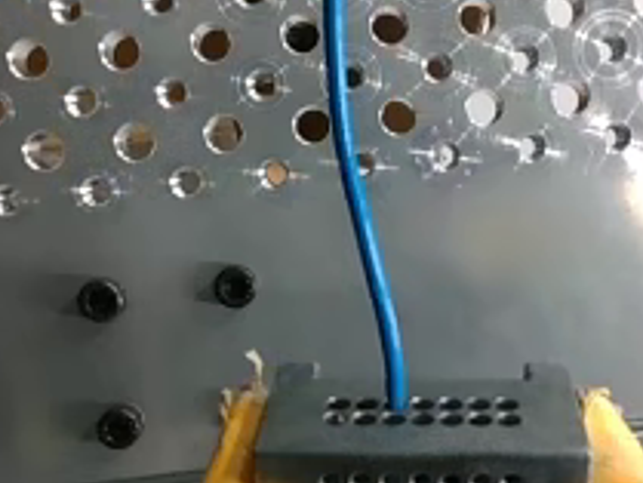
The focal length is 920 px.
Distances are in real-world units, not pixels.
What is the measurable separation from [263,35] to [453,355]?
0.09 meters

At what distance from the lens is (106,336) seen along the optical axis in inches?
8.66

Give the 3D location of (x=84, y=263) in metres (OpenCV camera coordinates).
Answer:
(-0.054, 0.005, 0.219)

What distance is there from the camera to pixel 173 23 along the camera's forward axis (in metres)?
0.21

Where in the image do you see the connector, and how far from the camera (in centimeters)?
[423,438], 11.4 centimeters

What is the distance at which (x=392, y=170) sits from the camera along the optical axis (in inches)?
8.45

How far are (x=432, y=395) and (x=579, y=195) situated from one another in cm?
10.7

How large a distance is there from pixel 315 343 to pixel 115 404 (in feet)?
0.16

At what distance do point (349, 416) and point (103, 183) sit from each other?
0.383ft

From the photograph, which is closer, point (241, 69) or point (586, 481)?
point (586, 481)

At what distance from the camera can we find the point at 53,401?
22.2 centimetres

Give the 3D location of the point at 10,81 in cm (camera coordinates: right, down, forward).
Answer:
(-6.8, -3.5, 21.5)

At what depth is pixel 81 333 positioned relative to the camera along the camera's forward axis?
22.0cm

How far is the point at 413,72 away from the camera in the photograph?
21.3cm

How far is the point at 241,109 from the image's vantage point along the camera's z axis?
8.45 inches

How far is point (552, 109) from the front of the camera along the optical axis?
21.2cm

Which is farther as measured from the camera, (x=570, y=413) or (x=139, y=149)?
(x=139, y=149)
